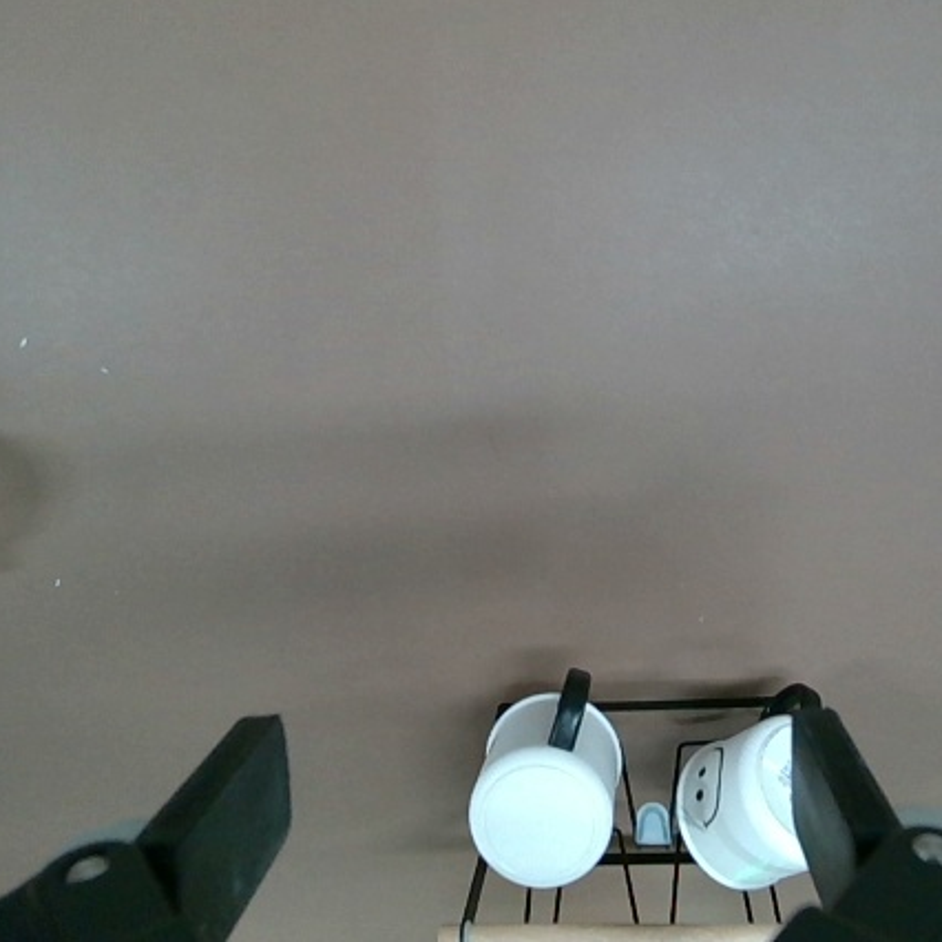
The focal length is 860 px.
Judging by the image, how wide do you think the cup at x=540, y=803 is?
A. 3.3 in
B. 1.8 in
A
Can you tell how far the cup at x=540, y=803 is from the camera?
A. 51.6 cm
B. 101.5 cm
A
